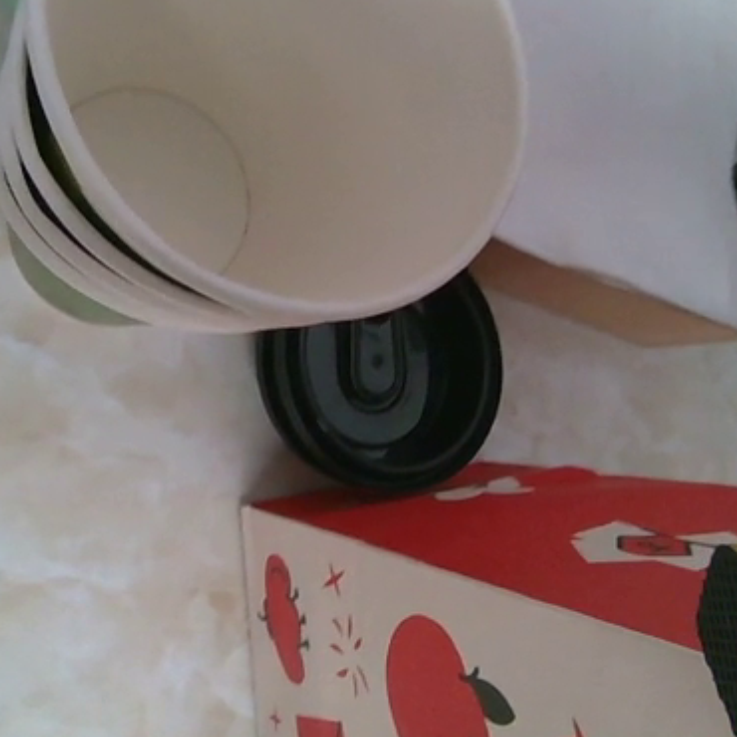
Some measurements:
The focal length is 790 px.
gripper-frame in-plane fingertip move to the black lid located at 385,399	Right 2.4 centimetres, down 8.6 centimetres
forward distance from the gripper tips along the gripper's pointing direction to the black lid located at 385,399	16.7 centimetres
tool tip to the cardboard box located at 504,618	8.1 centimetres
